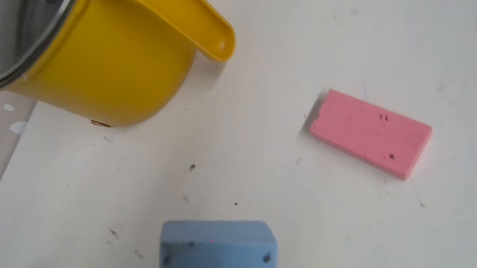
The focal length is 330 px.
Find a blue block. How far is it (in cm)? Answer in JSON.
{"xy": [217, 256], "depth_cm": 7.9}
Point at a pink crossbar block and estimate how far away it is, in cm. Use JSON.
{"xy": [374, 134], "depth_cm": 18.8}
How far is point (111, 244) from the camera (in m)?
0.301
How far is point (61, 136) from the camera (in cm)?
37.3
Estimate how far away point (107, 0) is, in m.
0.194
